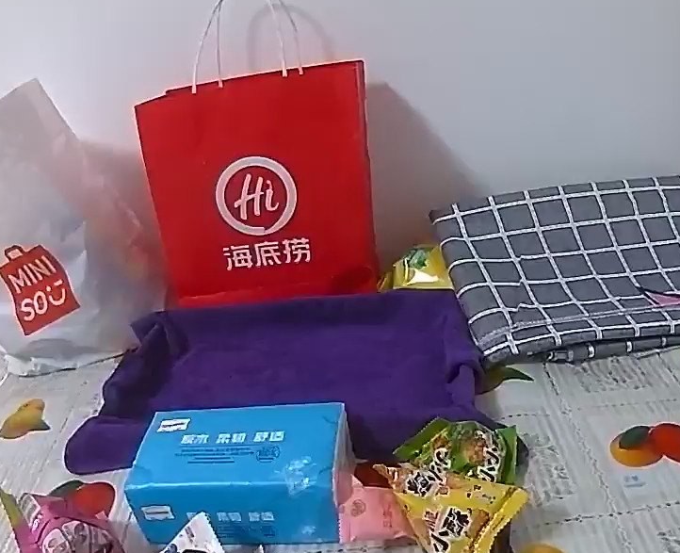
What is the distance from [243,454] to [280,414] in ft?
0.15

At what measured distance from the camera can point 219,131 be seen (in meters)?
0.56

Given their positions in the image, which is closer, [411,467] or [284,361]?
[411,467]

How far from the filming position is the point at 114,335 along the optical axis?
630mm

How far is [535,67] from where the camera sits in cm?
63.5

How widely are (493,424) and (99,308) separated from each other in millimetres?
438

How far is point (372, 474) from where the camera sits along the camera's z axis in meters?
0.42

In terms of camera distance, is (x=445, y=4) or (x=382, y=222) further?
(x=382, y=222)

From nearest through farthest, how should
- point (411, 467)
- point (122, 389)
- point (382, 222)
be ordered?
point (411, 467)
point (122, 389)
point (382, 222)

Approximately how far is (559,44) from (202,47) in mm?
413

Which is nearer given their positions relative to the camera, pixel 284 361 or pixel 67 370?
pixel 284 361

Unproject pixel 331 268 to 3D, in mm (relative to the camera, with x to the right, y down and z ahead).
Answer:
(-10, -8, 615)

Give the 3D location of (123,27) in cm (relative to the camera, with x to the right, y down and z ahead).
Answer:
(-27.2, -30.6, 62.8)

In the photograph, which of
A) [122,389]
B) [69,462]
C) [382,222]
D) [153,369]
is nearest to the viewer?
[69,462]

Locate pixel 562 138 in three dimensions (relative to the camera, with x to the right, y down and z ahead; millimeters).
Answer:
(262, -179, 665)

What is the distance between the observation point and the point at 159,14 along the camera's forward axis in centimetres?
62.4

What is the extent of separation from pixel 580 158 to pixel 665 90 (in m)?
0.15

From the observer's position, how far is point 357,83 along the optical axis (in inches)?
21.20

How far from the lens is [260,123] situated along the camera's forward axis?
553mm

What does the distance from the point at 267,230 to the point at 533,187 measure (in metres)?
0.33

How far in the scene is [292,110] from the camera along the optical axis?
548mm

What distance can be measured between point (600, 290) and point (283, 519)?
0.40 meters

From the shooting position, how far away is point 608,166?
672 mm
